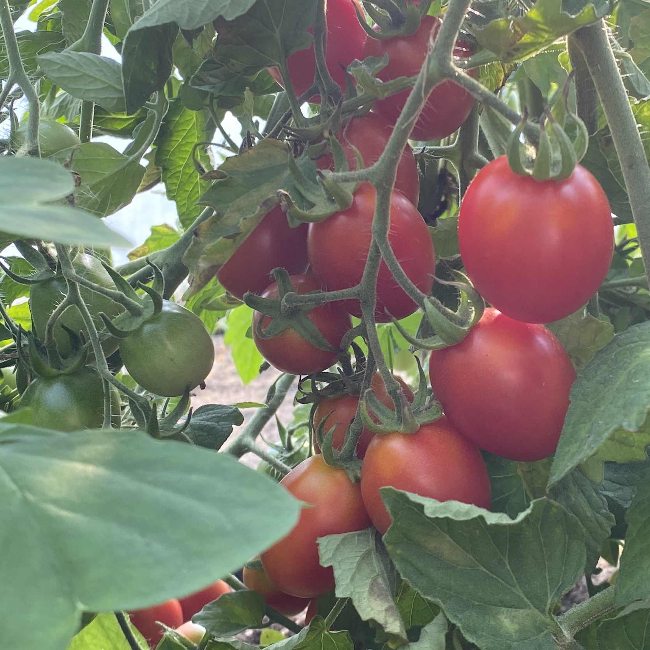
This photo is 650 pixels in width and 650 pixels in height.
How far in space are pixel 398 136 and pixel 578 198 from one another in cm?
8

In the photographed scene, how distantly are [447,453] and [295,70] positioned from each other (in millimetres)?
217

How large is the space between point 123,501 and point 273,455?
0.43 m

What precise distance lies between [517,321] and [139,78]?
219 mm

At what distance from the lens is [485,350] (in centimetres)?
43

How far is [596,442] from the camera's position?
0.33m

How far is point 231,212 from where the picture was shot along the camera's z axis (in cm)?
45

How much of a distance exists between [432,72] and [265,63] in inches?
5.9

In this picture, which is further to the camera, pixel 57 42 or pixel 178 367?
pixel 57 42

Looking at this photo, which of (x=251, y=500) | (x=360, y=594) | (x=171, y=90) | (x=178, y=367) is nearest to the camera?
(x=251, y=500)

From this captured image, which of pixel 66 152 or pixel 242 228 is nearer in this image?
pixel 242 228

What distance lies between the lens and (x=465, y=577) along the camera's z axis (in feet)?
1.36

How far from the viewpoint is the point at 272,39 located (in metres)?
0.48

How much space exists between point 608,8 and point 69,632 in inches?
12.0

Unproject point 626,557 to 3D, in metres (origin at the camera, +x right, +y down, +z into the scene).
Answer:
(0.12, 0.09, 0.38)

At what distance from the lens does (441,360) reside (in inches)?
17.7

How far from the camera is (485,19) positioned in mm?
512

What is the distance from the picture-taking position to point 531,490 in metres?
0.50

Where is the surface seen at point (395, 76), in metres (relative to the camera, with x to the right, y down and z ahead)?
(0.04, -0.12, 0.50)

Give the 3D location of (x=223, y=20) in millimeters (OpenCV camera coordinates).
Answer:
(-49, -147, 490)

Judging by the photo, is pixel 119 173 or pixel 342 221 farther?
pixel 119 173

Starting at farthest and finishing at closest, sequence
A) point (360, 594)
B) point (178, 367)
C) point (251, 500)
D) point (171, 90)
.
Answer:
point (171, 90), point (178, 367), point (360, 594), point (251, 500)

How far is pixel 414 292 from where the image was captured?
1.38 ft
